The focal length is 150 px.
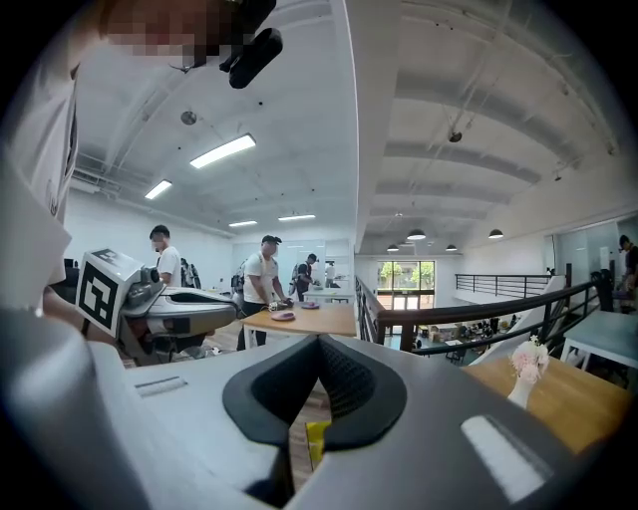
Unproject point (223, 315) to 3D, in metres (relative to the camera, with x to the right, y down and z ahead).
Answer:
(-0.123, 0.076, 0.172)

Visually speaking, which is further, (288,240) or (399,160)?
(288,240)

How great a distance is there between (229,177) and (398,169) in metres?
4.518

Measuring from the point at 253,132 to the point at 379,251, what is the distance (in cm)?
606.4

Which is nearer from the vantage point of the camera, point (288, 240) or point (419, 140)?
point (419, 140)

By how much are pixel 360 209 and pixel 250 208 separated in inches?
179.56

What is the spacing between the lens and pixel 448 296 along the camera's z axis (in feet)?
18.403

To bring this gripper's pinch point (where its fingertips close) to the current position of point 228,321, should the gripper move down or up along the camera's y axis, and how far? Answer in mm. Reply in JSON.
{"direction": "down", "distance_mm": 33}

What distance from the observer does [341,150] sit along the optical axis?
9.312ft

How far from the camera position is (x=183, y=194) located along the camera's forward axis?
401.7cm

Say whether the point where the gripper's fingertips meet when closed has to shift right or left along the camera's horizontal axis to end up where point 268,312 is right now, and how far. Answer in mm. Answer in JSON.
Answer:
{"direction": "left", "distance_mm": 532}

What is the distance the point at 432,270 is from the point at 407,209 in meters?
3.160

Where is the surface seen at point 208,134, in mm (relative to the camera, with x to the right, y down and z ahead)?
(-2102, -2372, 2044)

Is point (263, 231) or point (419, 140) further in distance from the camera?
point (263, 231)

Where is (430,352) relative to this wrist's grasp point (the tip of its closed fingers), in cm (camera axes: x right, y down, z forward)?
(65.4, 49.3, 55.7)

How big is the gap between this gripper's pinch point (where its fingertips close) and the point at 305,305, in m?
1.810

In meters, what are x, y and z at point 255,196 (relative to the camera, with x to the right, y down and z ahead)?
(-2.148, -2.110, 4.804)

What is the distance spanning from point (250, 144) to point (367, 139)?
5.185 feet

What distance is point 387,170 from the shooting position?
3.366m

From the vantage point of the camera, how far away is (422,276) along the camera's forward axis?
6049 mm

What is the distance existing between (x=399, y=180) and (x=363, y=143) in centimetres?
366.4

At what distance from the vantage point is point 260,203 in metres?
5.128

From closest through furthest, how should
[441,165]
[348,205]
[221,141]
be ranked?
1. [221,141]
2. [441,165]
3. [348,205]

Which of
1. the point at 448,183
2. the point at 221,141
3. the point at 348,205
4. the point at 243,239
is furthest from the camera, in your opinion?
the point at 243,239

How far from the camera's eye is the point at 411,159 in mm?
2831

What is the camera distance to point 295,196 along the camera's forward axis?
4.885m

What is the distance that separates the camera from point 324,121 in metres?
2.083
